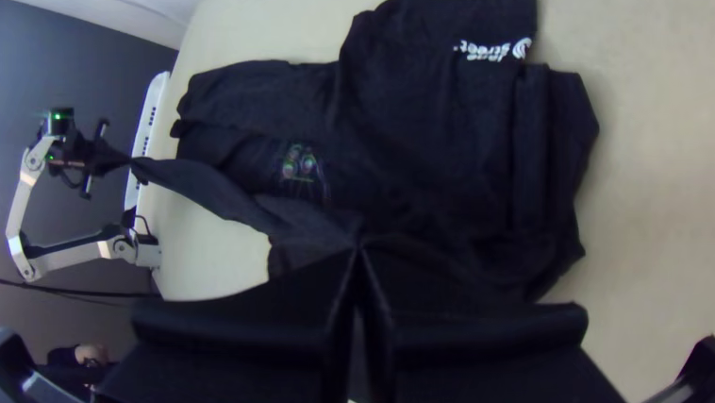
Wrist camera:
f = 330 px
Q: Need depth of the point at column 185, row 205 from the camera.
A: Around 546 mm
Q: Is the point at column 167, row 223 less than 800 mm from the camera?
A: Yep
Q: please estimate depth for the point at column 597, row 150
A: Around 152 mm
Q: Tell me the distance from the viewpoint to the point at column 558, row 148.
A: Around 154 mm
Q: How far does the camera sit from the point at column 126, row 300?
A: Around 1192 mm
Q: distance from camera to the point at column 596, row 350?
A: Around 140 mm
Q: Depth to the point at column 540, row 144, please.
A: Around 154 mm
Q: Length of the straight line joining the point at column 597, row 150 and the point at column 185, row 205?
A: Around 610 mm
